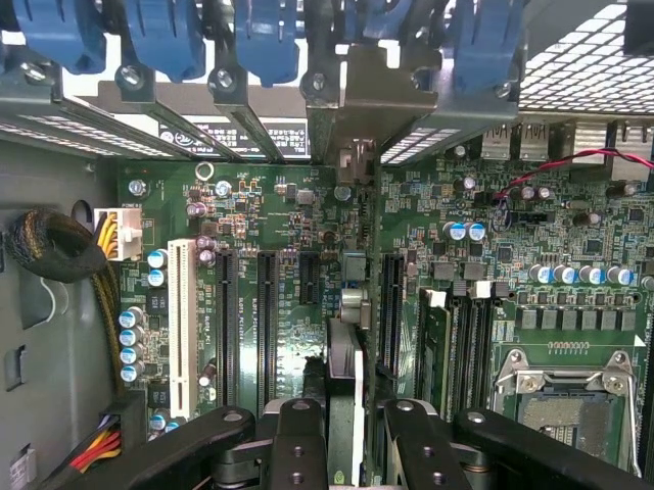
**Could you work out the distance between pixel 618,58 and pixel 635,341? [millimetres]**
about 166 mm

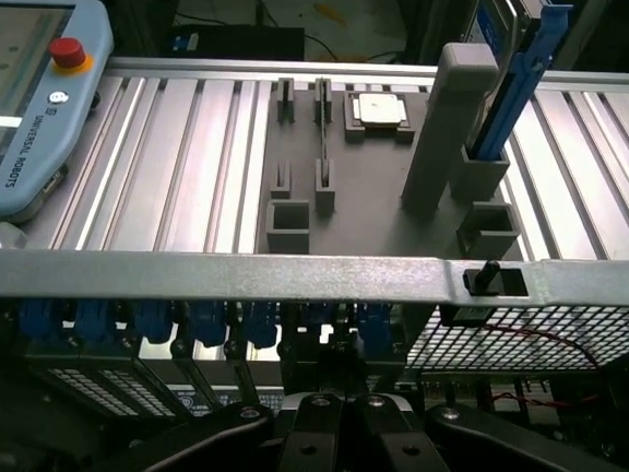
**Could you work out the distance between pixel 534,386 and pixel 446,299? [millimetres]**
about 148 mm

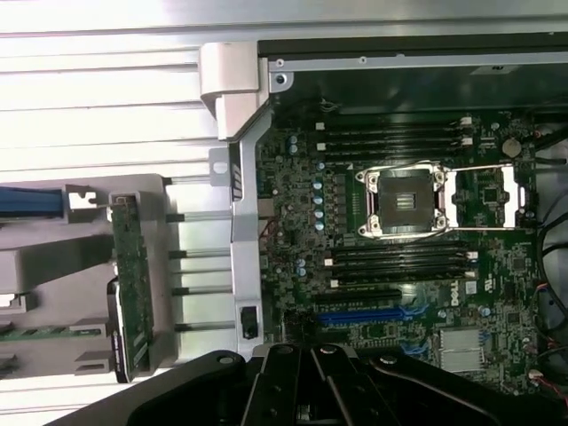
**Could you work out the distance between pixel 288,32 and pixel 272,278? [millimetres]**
about 260 mm

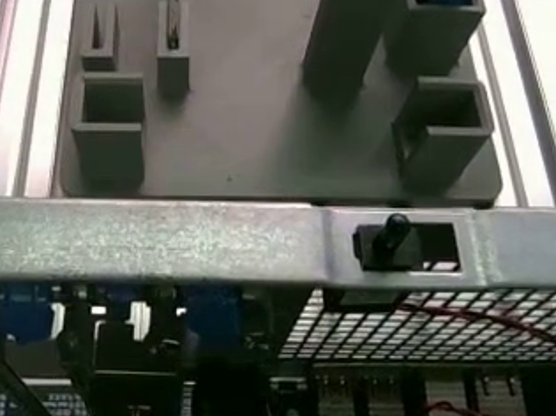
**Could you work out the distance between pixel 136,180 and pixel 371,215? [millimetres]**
about 197 mm

